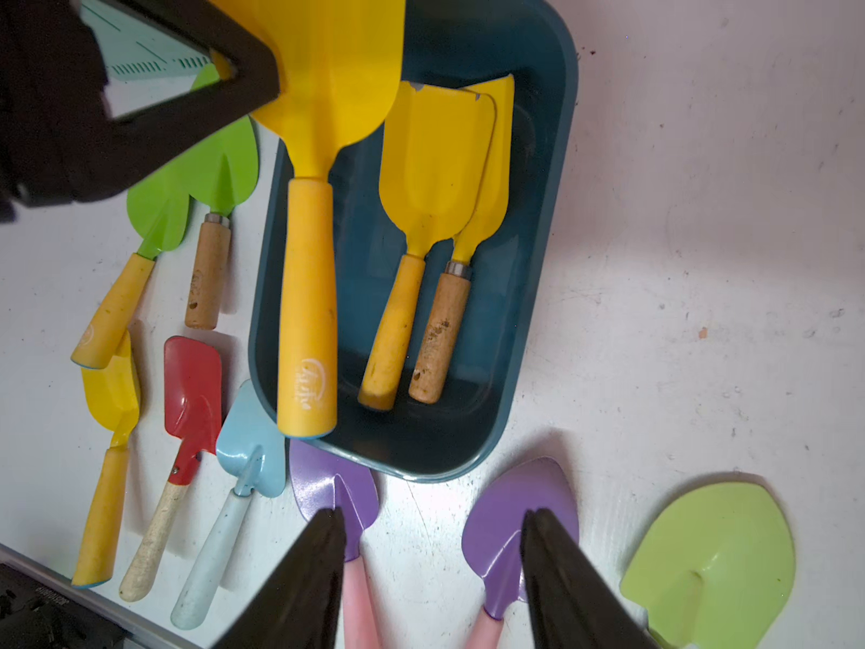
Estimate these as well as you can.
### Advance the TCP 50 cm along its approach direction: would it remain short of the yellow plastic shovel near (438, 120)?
nope

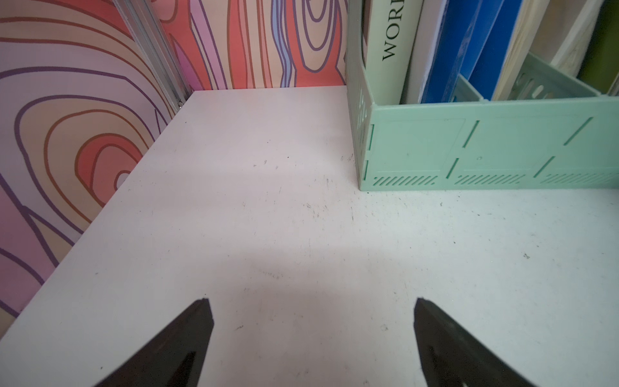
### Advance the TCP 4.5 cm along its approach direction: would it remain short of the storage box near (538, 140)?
yep

